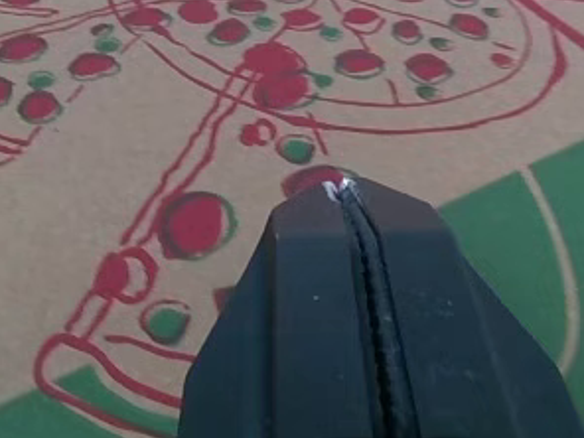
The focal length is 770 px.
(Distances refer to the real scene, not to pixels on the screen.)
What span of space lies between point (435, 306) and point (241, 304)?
1.9cm

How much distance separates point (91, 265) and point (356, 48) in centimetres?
7.0

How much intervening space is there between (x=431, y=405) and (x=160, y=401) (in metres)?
0.046

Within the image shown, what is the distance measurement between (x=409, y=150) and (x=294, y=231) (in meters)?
0.058

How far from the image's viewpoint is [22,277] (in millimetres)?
110

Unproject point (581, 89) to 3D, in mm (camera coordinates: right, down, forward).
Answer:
(56, -25, 148)

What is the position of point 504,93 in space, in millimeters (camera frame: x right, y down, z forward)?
(40, -24, 146)

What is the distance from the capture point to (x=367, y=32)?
0.155 metres

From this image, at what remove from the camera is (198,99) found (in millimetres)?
138

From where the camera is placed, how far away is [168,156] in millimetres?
128

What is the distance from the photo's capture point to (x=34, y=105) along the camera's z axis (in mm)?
133

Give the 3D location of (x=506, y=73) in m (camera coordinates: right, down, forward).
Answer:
(0.042, -0.028, 0.149)

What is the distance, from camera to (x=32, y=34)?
14.6cm

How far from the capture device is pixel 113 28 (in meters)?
0.150

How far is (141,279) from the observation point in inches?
4.38

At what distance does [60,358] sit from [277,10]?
0.286ft

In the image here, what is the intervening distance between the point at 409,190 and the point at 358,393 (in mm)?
68

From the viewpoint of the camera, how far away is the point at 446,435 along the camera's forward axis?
6.2 cm
